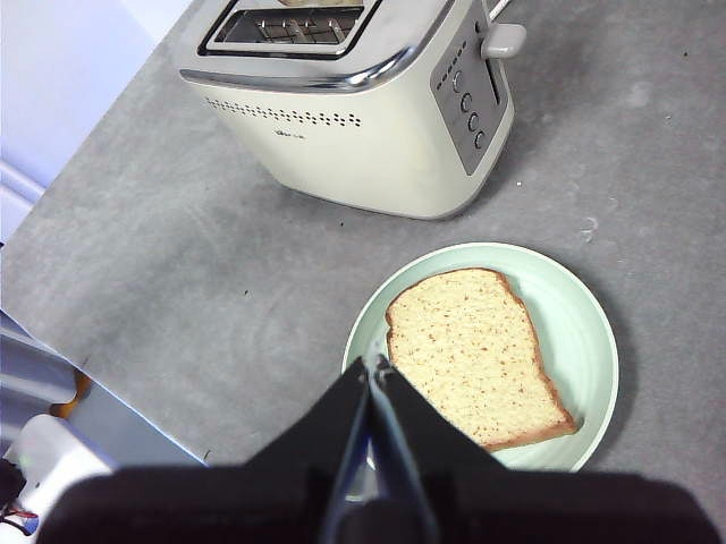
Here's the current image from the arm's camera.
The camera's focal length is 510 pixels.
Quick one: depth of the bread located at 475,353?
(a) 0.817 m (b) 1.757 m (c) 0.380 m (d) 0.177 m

(c)

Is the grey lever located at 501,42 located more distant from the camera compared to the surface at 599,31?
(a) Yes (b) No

(b)

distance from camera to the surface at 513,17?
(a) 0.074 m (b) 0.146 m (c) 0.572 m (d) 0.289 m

(c)

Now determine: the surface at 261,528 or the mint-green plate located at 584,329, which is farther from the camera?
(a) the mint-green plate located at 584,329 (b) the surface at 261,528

(a)

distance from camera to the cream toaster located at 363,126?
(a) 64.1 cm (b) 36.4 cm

(b)

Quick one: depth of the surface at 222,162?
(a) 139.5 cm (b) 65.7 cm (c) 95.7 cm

(b)

